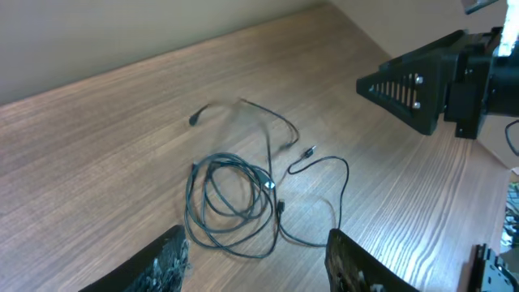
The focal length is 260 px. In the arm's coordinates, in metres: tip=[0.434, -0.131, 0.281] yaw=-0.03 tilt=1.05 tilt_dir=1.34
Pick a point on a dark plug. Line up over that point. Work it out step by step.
Dark plug: at (195, 119)
Spot straight below the gripper: (180, 288)
Error right in the picture ≈ -0.019 m, ignoring height (the point only appears right of the landing spot because of the viewpoint)
Error up in the picture ≈ 0.265 m
Picture right, in the arm's axes = (cos(yaw), sin(yaw)) = (cos(-0.03), sin(-0.03)) = (1.000, -0.030)
Picture up, in the arm's axes = (-sin(yaw), cos(yaw)) = (0.030, 1.000)
Move = error right * picture right + error up * picture up = -0.019 * (1.000, -0.030) + 0.265 * (0.030, 1.000) = (-0.011, 0.266) m
New position = tip + move = (0.434, -0.131) + (-0.011, 0.266) = (0.423, 0.135) m
Length of the move = sqrt((-0.011)^2 + 0.266^2) = 0.266 m
Lined up before moving (within 0.02 m)? 0.266 >= 0.02, so no
